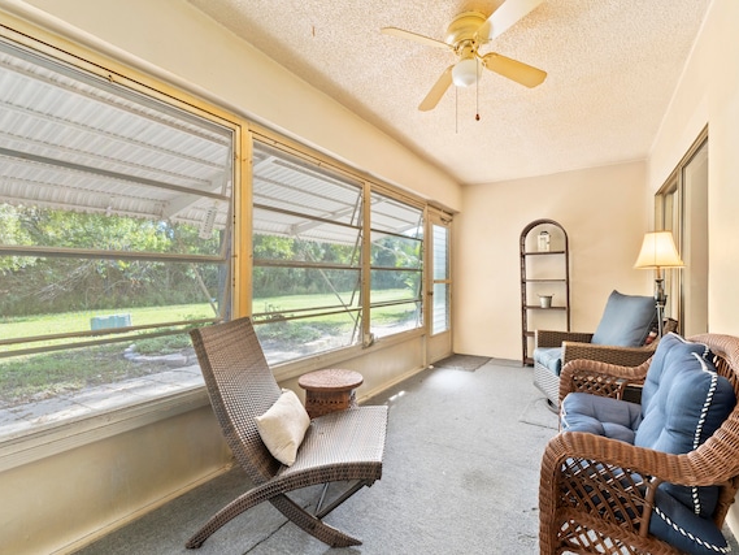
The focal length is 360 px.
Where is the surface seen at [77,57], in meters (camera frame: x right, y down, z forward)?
(-1.28, -0.96, 1.62)

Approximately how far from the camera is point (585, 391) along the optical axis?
2.06 m

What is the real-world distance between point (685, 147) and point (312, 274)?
9.17 ft

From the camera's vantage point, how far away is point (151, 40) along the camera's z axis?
5.79ft

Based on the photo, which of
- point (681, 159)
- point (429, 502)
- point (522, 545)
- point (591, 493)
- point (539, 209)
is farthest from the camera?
point (539, 209)

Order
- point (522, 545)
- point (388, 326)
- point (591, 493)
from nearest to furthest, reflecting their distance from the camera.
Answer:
1. point (591, 493)
2. point (522, 545)
3. point (388, 326)

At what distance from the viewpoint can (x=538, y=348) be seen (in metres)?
3.43

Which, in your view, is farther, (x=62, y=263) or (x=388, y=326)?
(x=388, y=326)

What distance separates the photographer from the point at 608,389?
79.4 inches

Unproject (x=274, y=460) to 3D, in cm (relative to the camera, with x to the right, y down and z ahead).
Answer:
(-43, 84, 165)

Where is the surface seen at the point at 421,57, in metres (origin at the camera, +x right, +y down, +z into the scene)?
(0.33, -1.39, 2.26)

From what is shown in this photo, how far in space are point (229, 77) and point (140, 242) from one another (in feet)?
3.50

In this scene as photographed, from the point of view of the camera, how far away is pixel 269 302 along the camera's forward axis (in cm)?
255

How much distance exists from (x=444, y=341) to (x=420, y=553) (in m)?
3.79

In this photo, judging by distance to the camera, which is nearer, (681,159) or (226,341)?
(226,341)

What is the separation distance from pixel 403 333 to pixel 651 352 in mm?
2369

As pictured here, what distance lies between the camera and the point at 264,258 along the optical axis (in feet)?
8.24

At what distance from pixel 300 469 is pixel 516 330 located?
407 centimetres

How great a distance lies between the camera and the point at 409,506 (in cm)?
181

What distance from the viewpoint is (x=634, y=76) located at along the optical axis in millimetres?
2445

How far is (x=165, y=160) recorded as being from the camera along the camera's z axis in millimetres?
1998

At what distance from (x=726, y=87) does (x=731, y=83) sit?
80mm

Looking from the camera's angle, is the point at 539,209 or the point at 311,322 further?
the point at 539,209
